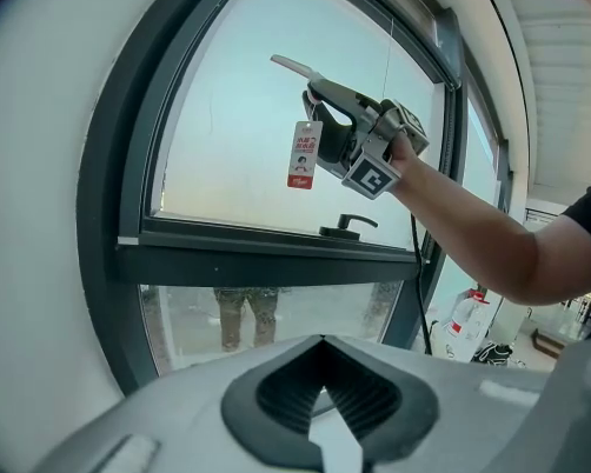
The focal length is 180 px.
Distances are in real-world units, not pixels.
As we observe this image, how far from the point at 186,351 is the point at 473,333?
2.178 m

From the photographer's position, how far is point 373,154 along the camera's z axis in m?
0.189

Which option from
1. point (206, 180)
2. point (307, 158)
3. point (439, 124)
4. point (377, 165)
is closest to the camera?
point (377, 165)

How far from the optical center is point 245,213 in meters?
0.348

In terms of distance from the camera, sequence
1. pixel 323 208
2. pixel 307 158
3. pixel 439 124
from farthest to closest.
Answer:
pixel 439 124, pixel 323 208, pixel 307 158

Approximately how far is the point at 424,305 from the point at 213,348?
2.526ft

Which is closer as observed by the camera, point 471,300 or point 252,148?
point 252,148

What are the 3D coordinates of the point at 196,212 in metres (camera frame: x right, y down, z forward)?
(-0.184, -0.046, 0.313)

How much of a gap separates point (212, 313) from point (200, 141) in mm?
368

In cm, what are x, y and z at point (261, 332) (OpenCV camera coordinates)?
(-9.8, 26.4, 45.4)

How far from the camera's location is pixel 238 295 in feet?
1.327

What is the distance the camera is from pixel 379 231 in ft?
1.658

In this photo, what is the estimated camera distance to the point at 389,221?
52.1 cm

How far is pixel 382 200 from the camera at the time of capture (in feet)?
1.611

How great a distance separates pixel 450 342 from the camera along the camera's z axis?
93.0 centimetres

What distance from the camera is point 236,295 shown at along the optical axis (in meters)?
0.403

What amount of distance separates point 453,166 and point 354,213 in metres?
0.480

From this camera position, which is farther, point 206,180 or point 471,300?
point 471,300

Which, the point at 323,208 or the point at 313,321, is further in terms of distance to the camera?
the point at 313,321

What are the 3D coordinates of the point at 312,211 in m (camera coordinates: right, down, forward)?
(0.038, -0.058, 0.402)

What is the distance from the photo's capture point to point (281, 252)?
317mm

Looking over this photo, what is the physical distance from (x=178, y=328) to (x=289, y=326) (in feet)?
0.967

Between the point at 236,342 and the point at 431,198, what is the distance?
53.9 cm
